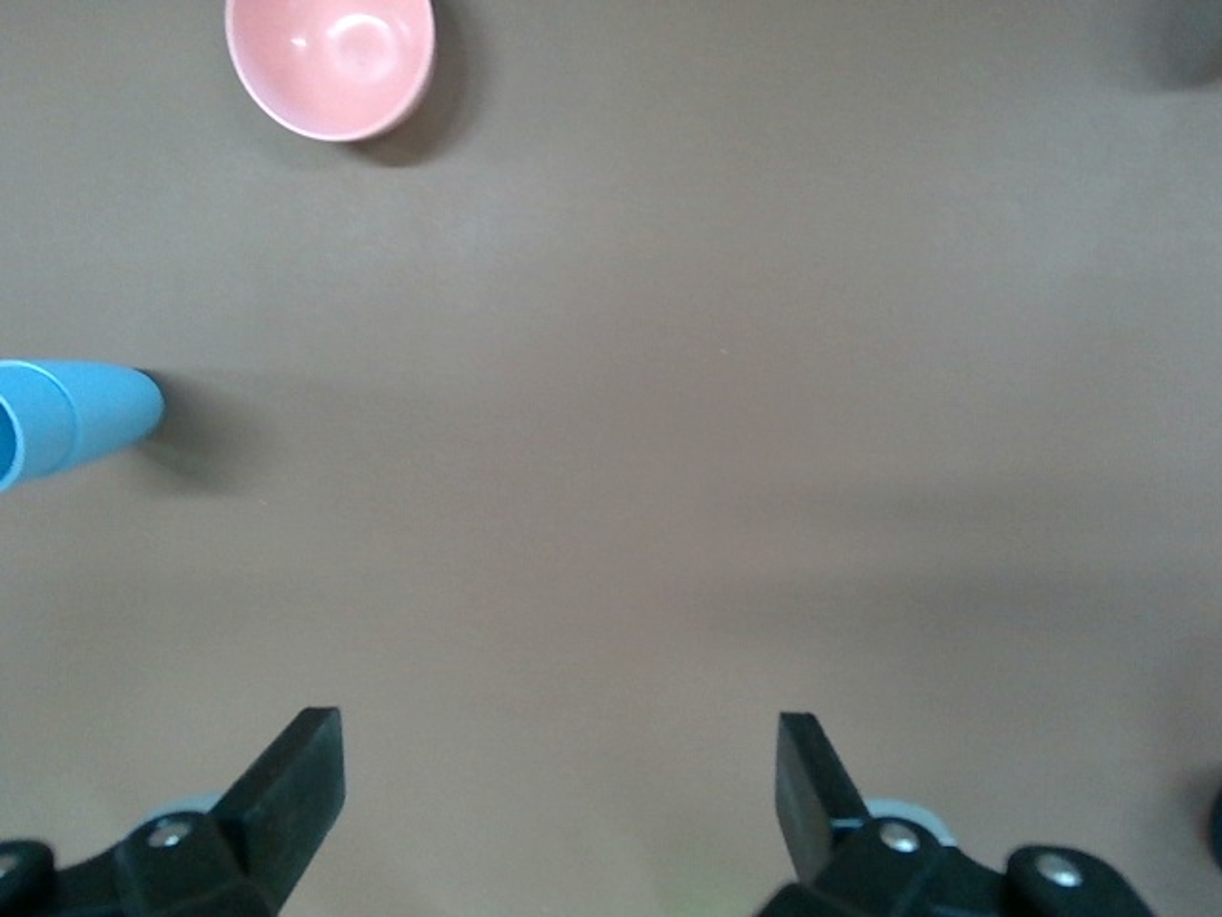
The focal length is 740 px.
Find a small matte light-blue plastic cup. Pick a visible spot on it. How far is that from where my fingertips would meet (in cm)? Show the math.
Where the fingertips would meet: at (567, 730), depth ≈ 16.4 cm
Small matte light-blue plastic cup: at (69, 411), depth ≈ 47.2 cm
Forward = object depth - fingertip depth = 47.2 - 16.4 = 30.8 cm
Right of the fingertips ≈ -34.1 cm
Down from the fingertips ≈ -9.2 cm
Straight-line distance = √(forward² + right² + down²) = √(30.8² + (-34.1)² + (-9.2)²) = 46.9 cm
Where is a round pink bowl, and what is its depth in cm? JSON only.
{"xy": [337, 67], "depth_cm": 51.2}
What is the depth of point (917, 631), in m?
0.588
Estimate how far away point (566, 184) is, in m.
0.533
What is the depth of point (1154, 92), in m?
0.500
